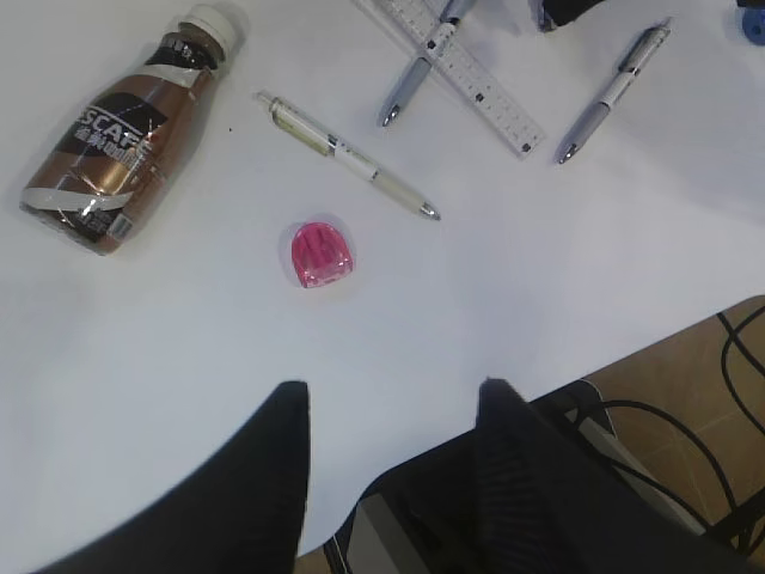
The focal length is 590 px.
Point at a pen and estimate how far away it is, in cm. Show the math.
Pixel: (295, 122)
Endpoints: (256, 96), (440, 219)
Size in pixels = √((440 − 256)² + (219 − 96)²) = 221 px
Actual size ≈ 15.2 cm
Distance from the camera = focal length × actual size ÷ size in pixels = 590 × 15.2 ÷ 221 = 40.6 cm
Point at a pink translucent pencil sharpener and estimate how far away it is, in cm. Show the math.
Pixel: (323, 260)
Endpoints: (307, 224), (331, 283)
Size in pixels = √((331 − 307)² + (283 − 224)²) = 64 px
Actual size ≈ 4.2 cm
Distance from the camera = focal length × actual size ÷ size in pixels = 590 × 4.2 ÷ 64 = 38.7 cm
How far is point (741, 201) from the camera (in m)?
0.454
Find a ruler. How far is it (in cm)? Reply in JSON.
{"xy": [415, 18], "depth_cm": 42.2}
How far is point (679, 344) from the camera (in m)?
1.398
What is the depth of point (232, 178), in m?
0.397
